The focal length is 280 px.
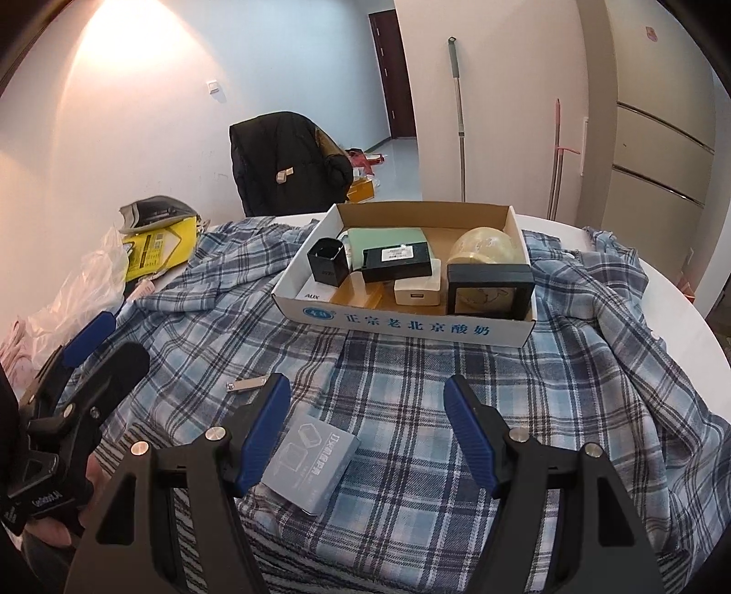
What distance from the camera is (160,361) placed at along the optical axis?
269mm

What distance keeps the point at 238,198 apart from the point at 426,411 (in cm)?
210.8

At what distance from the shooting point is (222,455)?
0.215 feet

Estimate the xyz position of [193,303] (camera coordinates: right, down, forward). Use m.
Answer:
(-0.226, -0.002, 0.325)

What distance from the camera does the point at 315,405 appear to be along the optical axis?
8.44 inches

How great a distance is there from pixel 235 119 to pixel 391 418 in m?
2.20

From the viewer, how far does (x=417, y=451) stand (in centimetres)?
17.6

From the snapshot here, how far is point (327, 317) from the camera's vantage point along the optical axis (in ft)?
0.85

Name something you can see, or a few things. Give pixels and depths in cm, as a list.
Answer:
- cardboard box (411, 322): 22.8 cm
- grey case (311, 464): 16.2 cm

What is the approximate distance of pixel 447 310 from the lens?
22.2 centimetres

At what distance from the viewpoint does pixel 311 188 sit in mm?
1318

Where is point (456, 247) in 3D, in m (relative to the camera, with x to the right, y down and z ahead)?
(0.081, -0.051, 0.234)

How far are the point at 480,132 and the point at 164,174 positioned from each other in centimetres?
182.8

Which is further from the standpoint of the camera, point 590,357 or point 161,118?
point 161,118

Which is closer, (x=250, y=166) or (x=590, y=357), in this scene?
(x=590, y=357)

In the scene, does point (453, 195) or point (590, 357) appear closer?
point (590, 357)

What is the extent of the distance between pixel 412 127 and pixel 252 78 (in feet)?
8.86

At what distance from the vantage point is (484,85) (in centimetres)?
96.7
